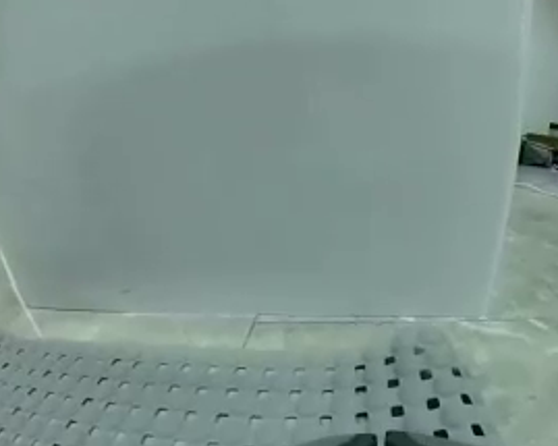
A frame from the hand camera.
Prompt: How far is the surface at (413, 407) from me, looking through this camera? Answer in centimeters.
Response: 19.8 centimeters

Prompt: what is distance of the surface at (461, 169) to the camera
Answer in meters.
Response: 0.249 meters

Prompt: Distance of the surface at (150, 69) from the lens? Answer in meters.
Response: 0.291 meters

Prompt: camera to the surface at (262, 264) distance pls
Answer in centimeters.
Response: 32.9 centimeters

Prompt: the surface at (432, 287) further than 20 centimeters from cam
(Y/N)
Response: Y

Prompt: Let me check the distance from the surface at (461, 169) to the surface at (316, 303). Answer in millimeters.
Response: 202 millimeters

